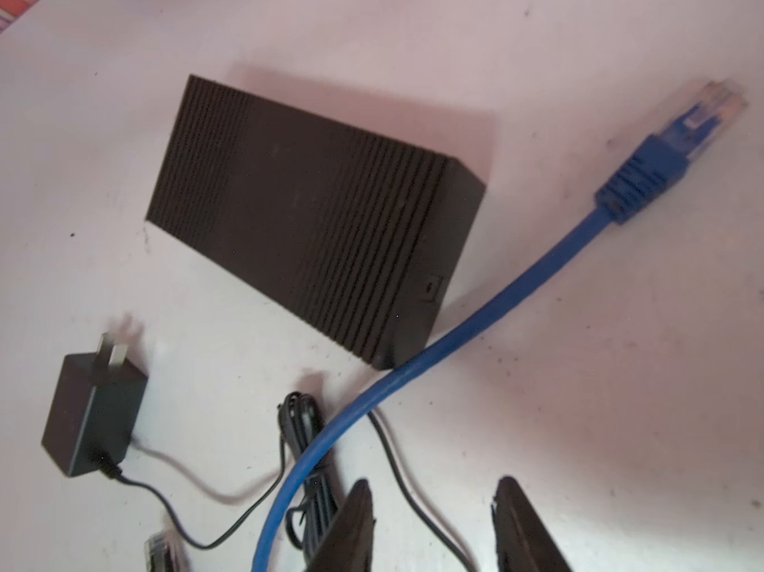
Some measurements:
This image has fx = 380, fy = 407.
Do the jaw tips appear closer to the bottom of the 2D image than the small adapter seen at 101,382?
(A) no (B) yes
B
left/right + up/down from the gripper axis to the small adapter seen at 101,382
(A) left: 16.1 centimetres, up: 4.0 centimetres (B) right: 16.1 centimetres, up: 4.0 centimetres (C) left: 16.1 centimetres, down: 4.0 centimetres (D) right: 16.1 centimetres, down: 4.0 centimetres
C
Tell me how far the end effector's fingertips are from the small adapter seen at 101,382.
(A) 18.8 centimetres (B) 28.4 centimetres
A
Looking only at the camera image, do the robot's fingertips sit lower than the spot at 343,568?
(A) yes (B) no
B
